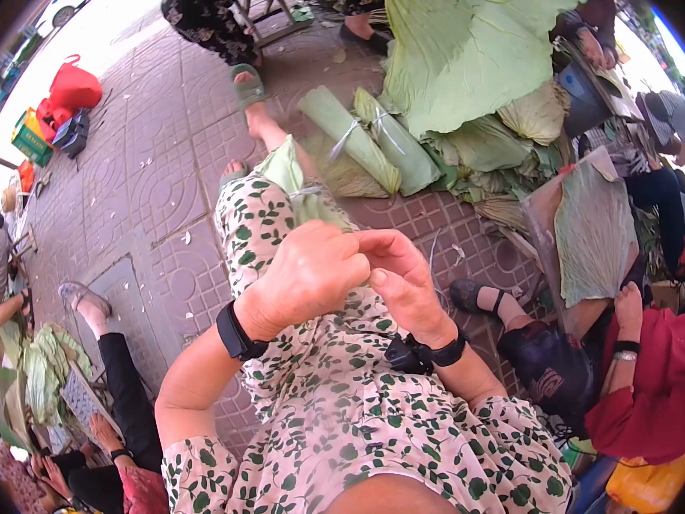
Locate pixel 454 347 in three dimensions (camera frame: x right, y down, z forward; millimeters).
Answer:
(131, 104, 276)

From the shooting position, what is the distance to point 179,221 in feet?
2.28

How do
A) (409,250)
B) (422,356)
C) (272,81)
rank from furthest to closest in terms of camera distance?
(272,81)
(422,356)
(409,250)

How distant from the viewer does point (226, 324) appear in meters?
0.23

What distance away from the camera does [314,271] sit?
0.21 meters

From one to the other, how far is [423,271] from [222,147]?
75.1cm

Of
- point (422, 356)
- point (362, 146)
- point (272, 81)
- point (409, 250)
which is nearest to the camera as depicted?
point (409, 250)

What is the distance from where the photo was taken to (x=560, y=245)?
37.5 centimetres

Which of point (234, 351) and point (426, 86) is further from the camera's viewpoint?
point (426, 86)

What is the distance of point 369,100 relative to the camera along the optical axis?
0.68 metres

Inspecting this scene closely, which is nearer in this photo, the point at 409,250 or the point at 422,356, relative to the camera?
the point at 409,250

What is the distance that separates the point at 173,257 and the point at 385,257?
0.69 metres

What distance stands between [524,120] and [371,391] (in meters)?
0.71

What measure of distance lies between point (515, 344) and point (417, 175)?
49.5cm

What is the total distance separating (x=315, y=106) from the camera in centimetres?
70.9

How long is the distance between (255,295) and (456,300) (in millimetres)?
609

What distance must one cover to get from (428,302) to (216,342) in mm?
214

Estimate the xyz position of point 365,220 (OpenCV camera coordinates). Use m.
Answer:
(0.061, -0.100, 0.712)

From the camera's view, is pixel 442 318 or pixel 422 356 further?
pixel 422 356

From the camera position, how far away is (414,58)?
1.573 feet

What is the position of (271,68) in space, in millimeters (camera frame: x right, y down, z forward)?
(-258, -695, 766)

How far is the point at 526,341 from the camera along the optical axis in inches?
15.37

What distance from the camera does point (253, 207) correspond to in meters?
0.31
